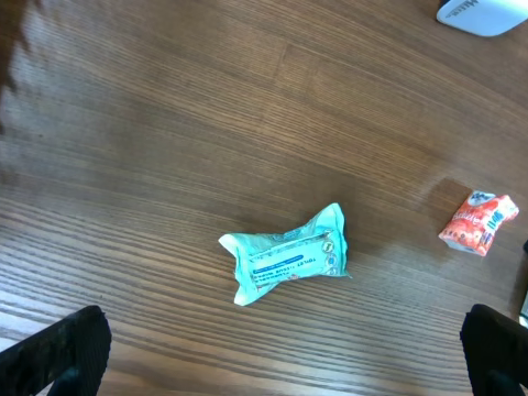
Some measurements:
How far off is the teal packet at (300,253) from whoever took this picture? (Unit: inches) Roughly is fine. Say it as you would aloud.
thirteen inches
